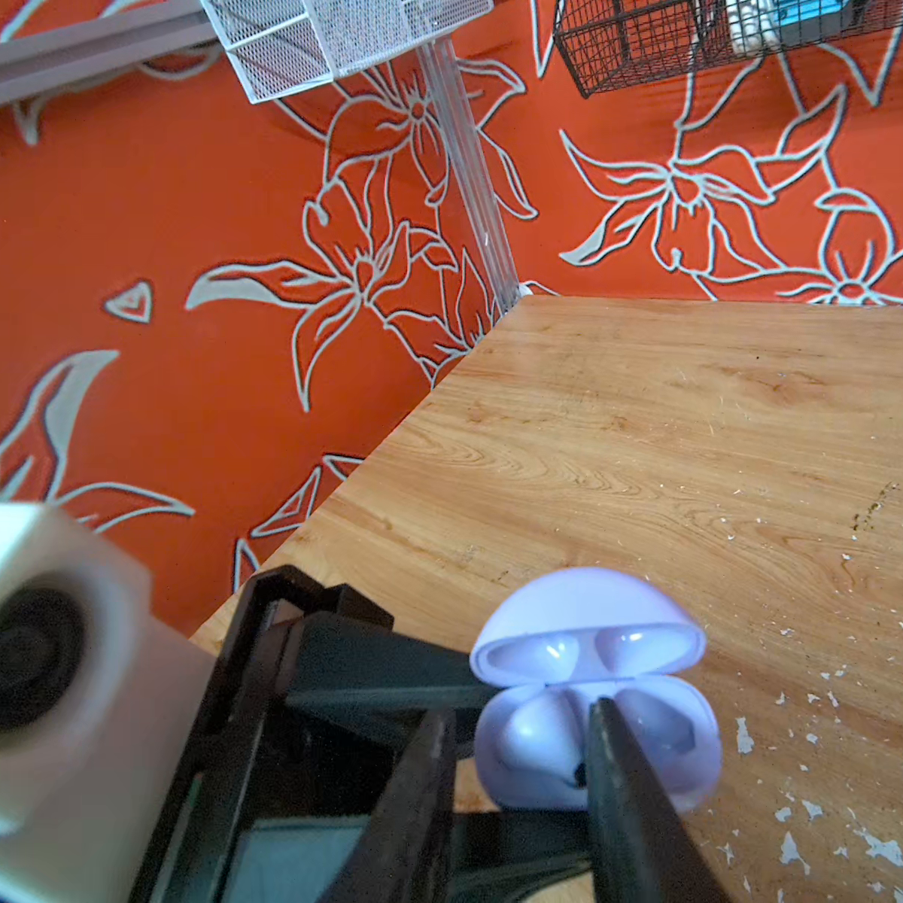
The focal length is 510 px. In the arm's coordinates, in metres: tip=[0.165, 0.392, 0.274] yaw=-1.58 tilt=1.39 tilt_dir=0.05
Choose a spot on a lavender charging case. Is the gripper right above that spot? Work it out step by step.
Lavender charging case: pixel (670, 749)
Where the gripper would land: (522, 733)
Gap right in the image ≈ 0.025 m
Gap up in the image ≈ -0.001 m
Image right, in the arm's axes = (cos(yaw), sin(yaw)) = (cos(-1.58), sin(-1.58)) = (-0.009, -1.000)
Image up, in the arm's axes = (-sin(yaw), cos(yaw)) = (1.000, -0.009)
Move = gap right · image right + gap up · image up = 0.025 · (-0.009, -1.000) + (-0.001) · (1.000, -0.009) = (-0.001, -0.025) m
Target = tip + move = (0.165, 0.392) + (-0.001, -0.025) = (0.164, 0.367) m
Distance to move = √((-0.001)² + (-0.025)²) = 0.025 m
Lined up (within 0.02 m)? 0.025 ≥ 0.02, so no
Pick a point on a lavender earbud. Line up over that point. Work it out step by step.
Lavender earbud: pixel (545, 736)
Where the gripper would land: (522, 733)
Gap right in the image ≈ 0.004 m
Gap up in the image ≈ 0.000 m
Image right, in the arm's axes = (cos(yaw), sin(yaw)) = (cos(-1.58), sin(-1.58)) = (-0.009, -1.000)
Image up, in the arm's axes = (-sin(yaw), cos(yaw)) = (1.000, -0.009)
Move = gap right · image right + gap up · image up = 0.004 · (-0.009, -1.000) + 0.000 · (1.000, -0.009) = (0.000, -0.004) m
Target = tip + move = (0.165, 0.392) + (0.000, -0.004) = (0.165, 0.388) m
Distance to move = √(0.000² + (-0.004)²) = 0.004 m
Lined up already (within 0.02 m)? 0.004 < 0.02, so yes
